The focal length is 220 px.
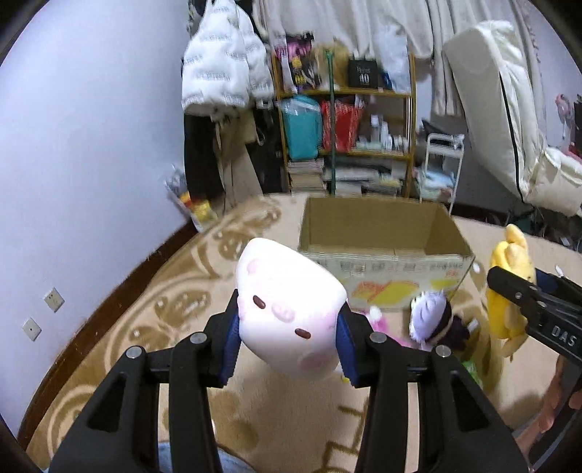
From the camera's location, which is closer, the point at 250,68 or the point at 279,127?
the point at 250,68

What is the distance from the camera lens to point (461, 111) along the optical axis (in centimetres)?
77.8

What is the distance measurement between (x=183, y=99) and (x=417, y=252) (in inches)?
35.20

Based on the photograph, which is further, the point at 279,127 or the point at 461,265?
the point at 279,127

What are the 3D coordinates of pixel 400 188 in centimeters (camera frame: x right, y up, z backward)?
(61.4, 26.6, -109.5)

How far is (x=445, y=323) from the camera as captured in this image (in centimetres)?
22.8

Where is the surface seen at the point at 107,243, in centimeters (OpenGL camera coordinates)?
(-86.6, -3.1, -82.1)

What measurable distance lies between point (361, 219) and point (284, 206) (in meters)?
0.272

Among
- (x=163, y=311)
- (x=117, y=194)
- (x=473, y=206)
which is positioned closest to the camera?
(x=163, y=311)

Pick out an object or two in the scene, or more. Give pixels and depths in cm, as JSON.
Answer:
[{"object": "purple-haired plush doll", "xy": [437, 320], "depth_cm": 23.1}, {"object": "patterned beige-and-brown carpet", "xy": [146, 328], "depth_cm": 30.6}, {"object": "pink soft toy", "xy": [378, 317], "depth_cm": 23.5}, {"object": "open brown cardboard box", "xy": [382, 233], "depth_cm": 38.3}]

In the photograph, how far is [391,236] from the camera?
0.384m

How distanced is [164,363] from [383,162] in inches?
49.60

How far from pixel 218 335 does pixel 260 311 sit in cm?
2.3

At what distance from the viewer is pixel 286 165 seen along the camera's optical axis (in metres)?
1.157

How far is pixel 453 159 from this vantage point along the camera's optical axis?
935 mm

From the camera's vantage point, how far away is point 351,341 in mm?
78

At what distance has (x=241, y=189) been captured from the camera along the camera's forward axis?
120.6 centimetres

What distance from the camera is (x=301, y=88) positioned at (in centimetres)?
93.5
